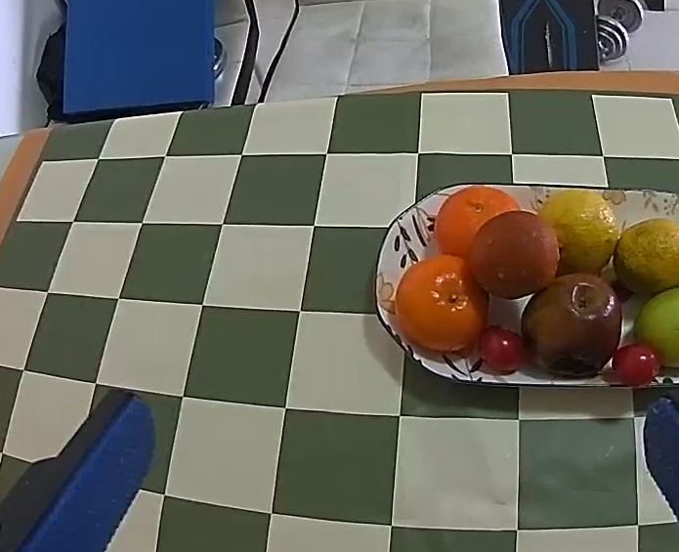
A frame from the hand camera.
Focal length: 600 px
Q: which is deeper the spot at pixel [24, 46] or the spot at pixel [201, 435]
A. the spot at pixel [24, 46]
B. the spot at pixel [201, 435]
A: A
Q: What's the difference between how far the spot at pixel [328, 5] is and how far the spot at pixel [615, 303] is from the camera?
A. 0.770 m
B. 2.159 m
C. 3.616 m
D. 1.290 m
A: A
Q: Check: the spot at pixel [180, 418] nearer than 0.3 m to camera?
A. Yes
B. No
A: B
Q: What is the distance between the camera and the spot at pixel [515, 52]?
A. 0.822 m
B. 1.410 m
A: B
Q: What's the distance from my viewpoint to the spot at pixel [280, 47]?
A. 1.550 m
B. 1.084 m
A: B
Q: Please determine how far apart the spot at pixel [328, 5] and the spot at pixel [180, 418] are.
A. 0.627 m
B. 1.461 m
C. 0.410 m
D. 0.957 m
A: D
